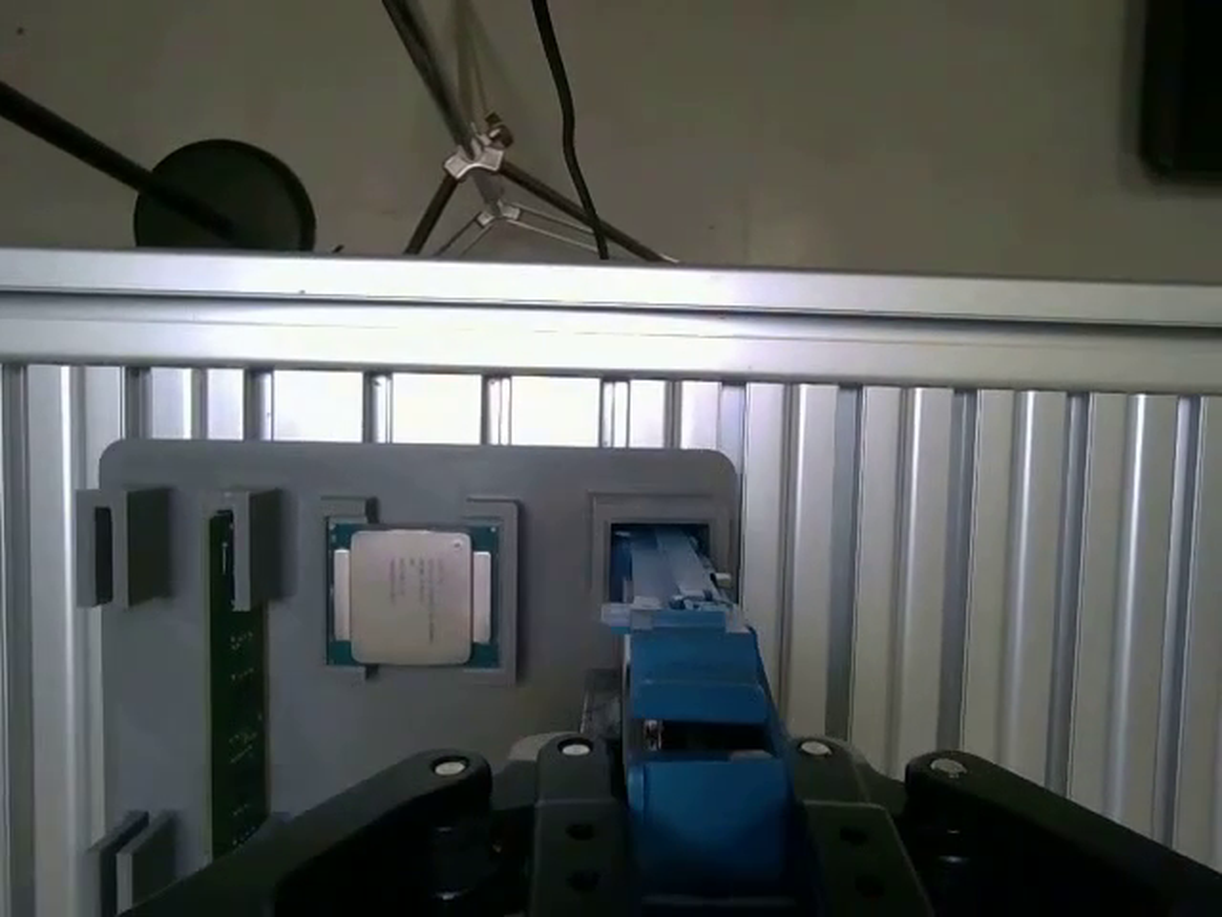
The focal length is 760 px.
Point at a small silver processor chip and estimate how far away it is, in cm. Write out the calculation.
Position in the image: (409, 574)
Edge pixels: (409, 530), (409, 663)
Apparent span = 663 - 530 = 133 px
True span: about 4.2 cm
Depth = focal length * true span / apparent span = 760 * 4.2 / 133 = 24.0 cm
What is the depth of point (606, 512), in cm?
23.5
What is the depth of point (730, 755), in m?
0.106
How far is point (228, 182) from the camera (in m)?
0.950
